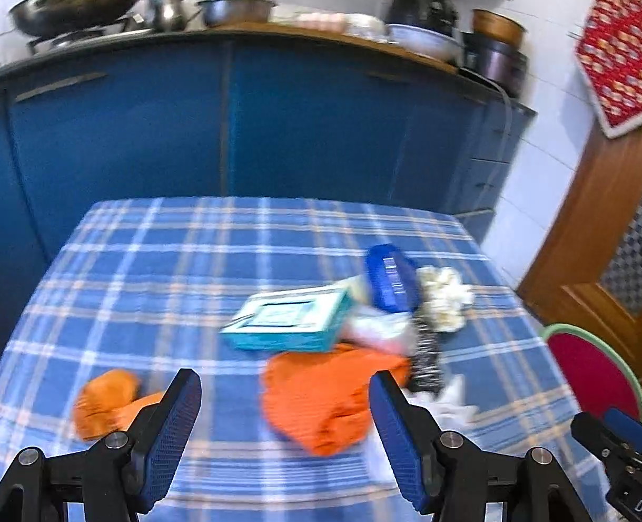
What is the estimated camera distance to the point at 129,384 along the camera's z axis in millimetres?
186

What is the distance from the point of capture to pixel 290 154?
0.653 metres

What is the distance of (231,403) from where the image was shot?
0.210 metres

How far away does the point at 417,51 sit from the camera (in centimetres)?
70.2

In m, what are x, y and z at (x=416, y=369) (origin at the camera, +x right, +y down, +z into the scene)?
(0.073, 0.080, 0.228)

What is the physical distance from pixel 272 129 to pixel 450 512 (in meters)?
0.639

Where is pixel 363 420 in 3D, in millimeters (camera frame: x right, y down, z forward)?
(27, 94, 176)

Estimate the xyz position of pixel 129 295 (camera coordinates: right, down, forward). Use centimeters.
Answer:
(-18.3, 3.0, 27.3)

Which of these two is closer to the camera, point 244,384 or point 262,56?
point 244,384

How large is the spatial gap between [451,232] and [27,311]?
1.833 ft

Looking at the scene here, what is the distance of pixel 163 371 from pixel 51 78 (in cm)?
47.4

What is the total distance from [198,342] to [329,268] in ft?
0.528

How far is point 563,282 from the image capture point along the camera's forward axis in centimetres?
108.7

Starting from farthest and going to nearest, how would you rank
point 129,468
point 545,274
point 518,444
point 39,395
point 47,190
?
point 545,274
point 47,190
point 518,444
point 39,395
point 129,468

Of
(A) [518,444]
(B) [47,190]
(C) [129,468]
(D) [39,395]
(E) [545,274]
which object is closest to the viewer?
(C) [129,468]

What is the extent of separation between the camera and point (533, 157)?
3.749 ft

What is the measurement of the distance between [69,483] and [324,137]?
27.80 inches

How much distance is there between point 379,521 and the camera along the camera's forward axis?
15.4 cm

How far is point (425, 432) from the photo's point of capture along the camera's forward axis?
78 mm

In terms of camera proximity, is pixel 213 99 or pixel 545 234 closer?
pixel 213 99

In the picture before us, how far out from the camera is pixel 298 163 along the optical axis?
676 millimetres

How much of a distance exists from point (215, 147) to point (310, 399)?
503 mm

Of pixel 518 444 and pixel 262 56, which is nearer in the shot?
pixel 518 444
